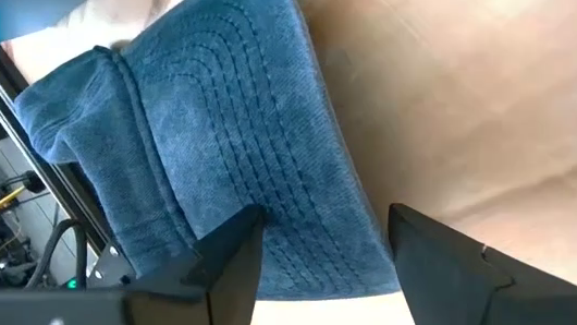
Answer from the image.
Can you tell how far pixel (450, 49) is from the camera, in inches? 3.7
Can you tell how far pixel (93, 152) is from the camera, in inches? 5.3
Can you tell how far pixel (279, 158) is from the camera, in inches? 4.0
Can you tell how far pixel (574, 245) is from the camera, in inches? 3.8
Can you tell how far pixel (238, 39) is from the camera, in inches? 4.1
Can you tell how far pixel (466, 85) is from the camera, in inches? 3.8
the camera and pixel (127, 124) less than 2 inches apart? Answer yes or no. no
